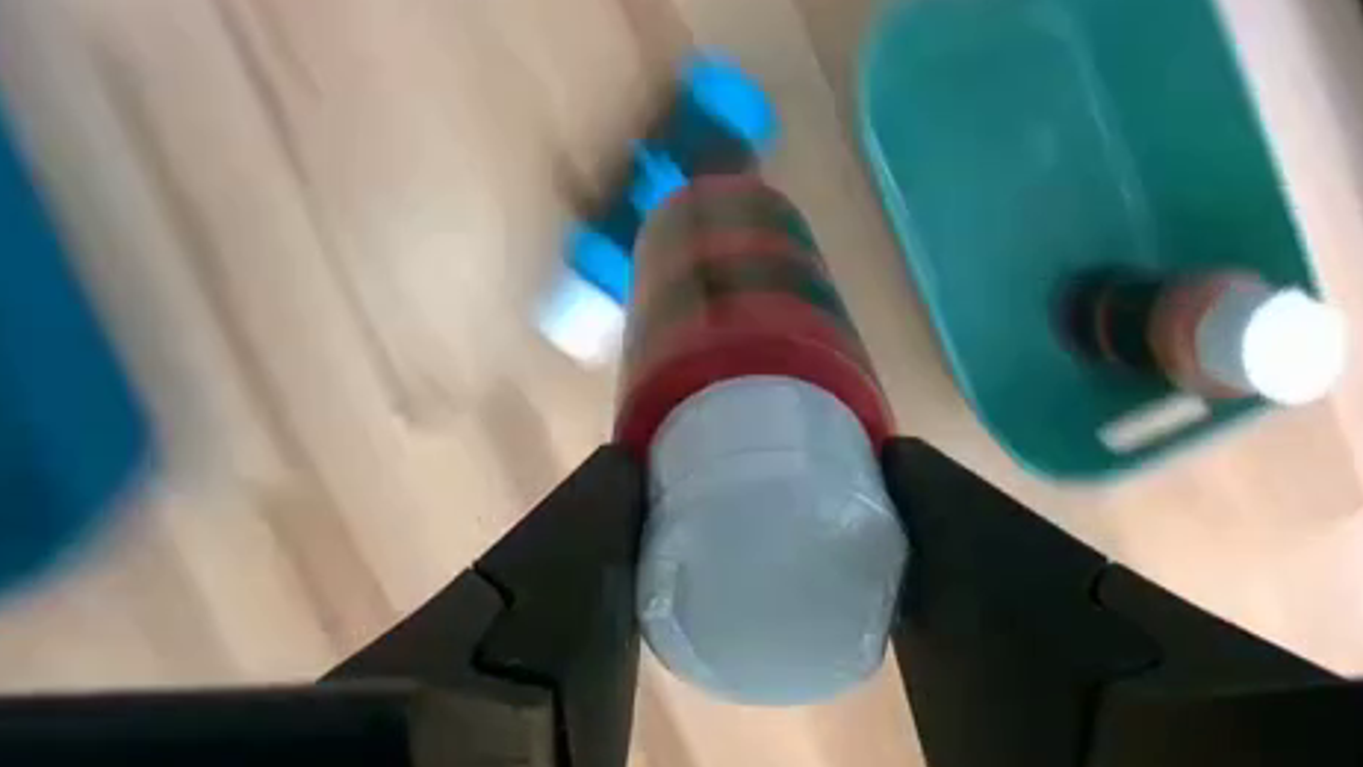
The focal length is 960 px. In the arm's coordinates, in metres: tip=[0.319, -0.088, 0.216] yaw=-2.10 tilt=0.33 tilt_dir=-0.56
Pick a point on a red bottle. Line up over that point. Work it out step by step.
Red bottle: pixel (747, 399)
Going straight down, the gripper lands at: (781, 496)
Gap right in the picture ~ -0.005 m
Gap up in the picture ~ 0.012 m
Picture right, in the arm's axes = (cos(yaw), sin(yaw)) = (cos(-2.10), sin(-2.10)) = (-0.505, -0.863)
Picture up, in the arm's axes = (-sin(yaw), cos(yaw)) = (0.863, -0.505)
Move = gap right * picture right + gap up * picture up = -0.005 * (-0.505, -0.863) + 0.012 * (0.863, -0.505) = (0.013, -0.002) m
Goal = tip + move = (0.319, -0.088) + (0.013, -0.002) = (0.332, -0.090) m
Length of the move = sqrt(0.013**2 + (-0.002)**2) = 0.013 m
Lined up already (within 0.02 m)? 0.013 < 0.02, so yes
